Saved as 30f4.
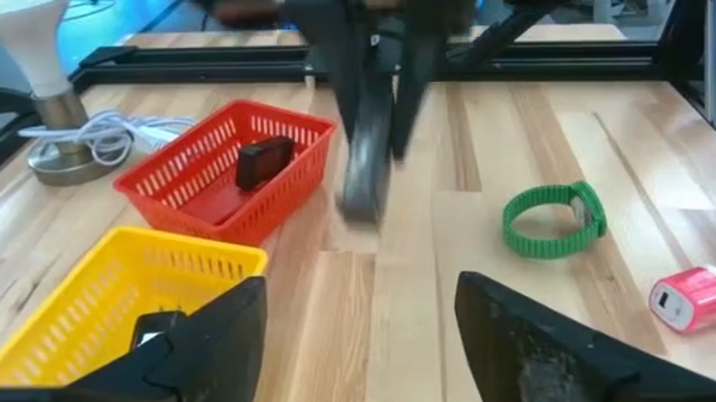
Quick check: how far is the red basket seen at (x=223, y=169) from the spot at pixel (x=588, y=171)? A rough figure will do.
33 centimeters.
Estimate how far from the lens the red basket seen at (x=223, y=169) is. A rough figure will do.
42 centimeters.
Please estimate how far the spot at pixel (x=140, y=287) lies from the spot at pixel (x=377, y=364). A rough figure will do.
17 centimeters.
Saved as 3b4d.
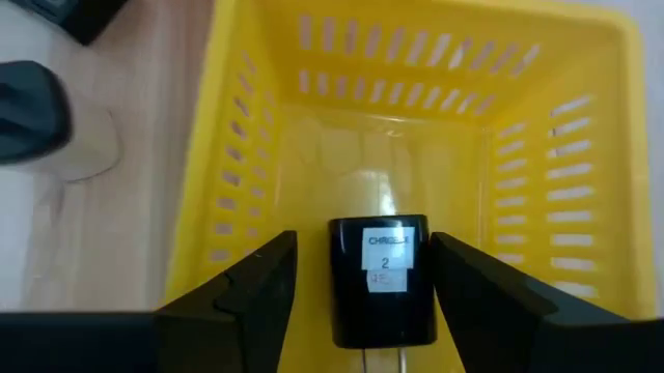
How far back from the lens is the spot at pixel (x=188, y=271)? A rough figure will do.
8 centimeters.
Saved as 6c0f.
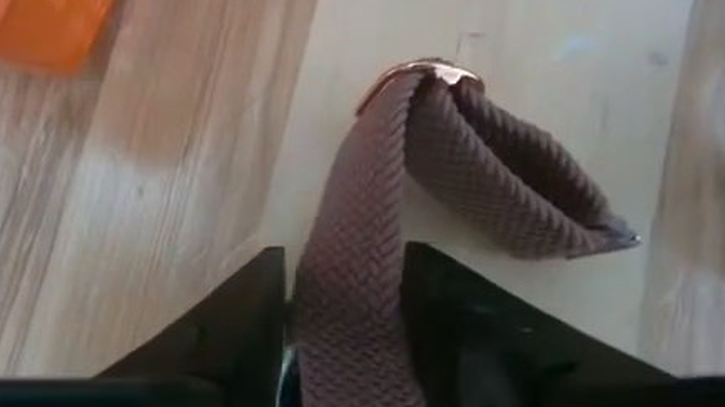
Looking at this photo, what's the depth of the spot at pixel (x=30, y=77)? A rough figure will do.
12 centimeters.
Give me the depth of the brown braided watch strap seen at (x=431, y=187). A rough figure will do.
12 centimeters.
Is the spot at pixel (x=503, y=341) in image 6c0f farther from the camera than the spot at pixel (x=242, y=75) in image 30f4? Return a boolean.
False
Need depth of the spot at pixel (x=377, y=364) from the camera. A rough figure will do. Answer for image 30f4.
28 centimeters.
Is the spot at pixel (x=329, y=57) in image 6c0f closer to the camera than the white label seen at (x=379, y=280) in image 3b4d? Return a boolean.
False
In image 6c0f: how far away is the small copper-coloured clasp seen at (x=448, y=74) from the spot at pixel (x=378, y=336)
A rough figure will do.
5 centimeters.
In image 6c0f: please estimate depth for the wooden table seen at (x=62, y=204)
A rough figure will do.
12 centimeters.
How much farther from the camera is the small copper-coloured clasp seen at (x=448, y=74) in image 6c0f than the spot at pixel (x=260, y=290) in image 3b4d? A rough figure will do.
4 centimeters.
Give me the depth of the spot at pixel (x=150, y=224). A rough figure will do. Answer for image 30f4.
35 centimeters.
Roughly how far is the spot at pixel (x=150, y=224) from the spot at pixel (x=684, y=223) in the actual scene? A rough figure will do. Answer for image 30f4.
42 centimeters.
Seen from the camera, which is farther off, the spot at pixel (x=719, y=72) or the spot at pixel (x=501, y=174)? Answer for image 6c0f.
The spot at pixel (x=719, y=72).
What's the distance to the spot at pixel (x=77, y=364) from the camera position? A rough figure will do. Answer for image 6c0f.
11 centimeters.
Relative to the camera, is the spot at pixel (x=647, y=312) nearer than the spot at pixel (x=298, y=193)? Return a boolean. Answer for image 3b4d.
True
